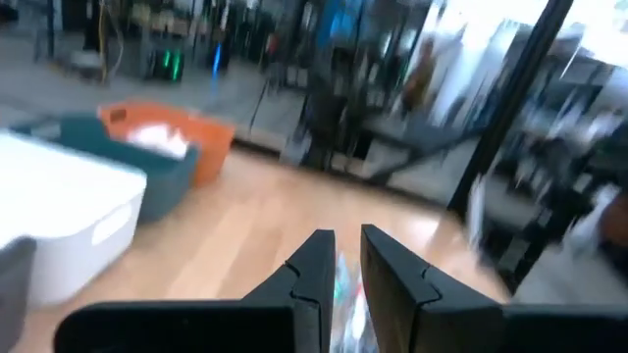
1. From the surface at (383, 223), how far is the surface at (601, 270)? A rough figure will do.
324 cm
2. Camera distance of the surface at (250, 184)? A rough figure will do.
61 cm
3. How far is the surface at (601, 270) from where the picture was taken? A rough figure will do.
274 cm
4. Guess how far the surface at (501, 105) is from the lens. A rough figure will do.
67 cm
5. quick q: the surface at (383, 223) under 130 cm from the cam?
yes
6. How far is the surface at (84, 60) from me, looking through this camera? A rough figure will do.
361 cm
